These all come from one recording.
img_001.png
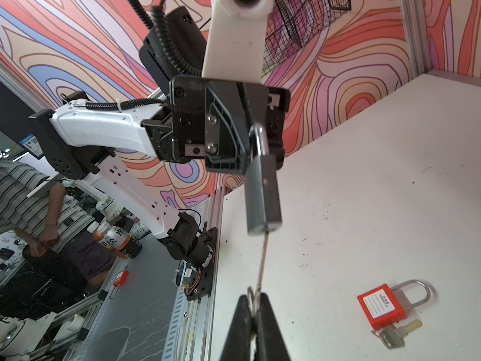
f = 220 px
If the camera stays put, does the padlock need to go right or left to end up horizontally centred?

left

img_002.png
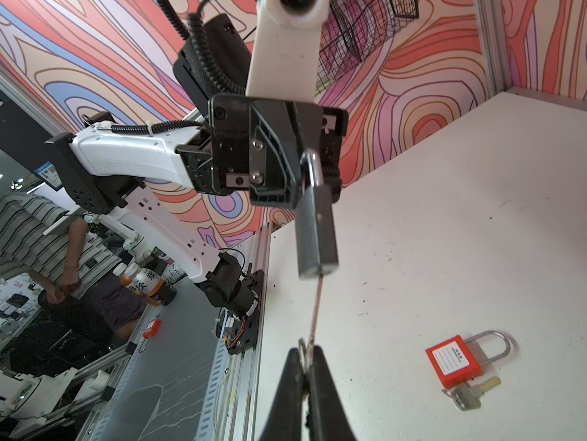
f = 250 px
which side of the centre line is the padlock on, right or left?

right

